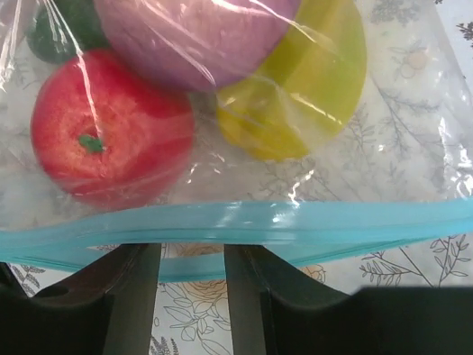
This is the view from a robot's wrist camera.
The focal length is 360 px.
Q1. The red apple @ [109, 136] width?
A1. 7.3 centimetres

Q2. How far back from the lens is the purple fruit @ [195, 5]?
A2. 12.9 centimetres

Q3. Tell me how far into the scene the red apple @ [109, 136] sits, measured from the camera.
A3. 15.4 centimetres

